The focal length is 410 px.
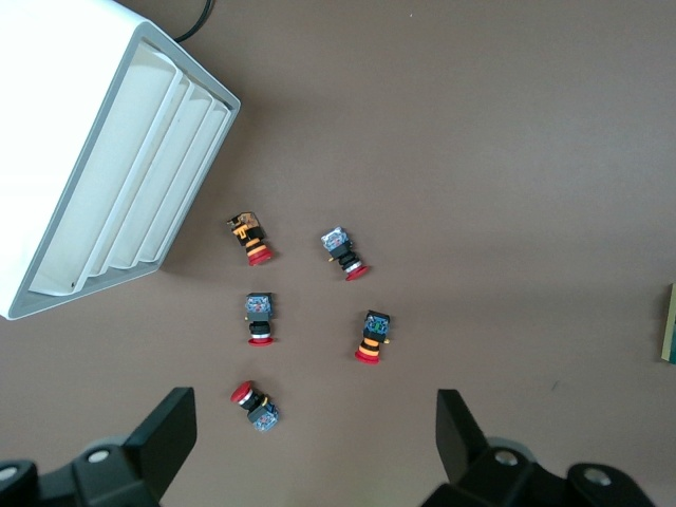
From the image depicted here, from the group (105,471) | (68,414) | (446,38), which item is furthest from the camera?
(68,414)

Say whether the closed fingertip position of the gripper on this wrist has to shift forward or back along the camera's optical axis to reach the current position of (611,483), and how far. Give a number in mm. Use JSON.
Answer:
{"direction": "back", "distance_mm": 71}

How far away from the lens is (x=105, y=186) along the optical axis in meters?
0.399

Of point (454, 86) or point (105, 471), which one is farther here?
point (454, 86)

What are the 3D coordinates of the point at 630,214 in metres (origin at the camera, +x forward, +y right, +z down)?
(0.608, 0.432, -0.065)

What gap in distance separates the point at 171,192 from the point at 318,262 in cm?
22.9

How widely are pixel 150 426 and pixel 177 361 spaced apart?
582mm

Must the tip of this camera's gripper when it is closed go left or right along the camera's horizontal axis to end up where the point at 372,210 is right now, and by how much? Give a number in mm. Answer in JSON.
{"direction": "right", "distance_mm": 57}

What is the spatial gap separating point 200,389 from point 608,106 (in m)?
0.755

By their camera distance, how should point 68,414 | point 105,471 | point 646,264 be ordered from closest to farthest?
point 105,471
point 646,264
point 68,414

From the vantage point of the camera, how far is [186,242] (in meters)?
0.627

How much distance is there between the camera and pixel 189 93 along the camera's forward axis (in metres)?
0.444

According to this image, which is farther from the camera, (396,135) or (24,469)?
(396,135)

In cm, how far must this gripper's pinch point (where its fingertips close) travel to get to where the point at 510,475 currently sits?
8.4

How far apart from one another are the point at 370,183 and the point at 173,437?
51.5 centimetres

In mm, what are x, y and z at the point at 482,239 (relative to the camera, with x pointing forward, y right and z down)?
(617, 212, -28)

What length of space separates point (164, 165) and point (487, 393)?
575 millimetres

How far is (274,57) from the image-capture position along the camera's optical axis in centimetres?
58.7

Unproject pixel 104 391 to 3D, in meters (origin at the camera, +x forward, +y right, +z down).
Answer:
(0.663, -0.388, 0.218)

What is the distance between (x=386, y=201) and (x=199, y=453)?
513 millimetres

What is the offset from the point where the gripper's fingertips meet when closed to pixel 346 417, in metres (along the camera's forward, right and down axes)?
(0.496, 0.019, 0.196)

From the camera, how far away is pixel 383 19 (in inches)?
22.70

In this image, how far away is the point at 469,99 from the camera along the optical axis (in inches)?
23.20

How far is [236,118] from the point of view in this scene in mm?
600

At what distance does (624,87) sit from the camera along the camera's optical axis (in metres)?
0.583

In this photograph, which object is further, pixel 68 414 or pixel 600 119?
pixel 68 414

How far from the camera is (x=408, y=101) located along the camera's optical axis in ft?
1.941
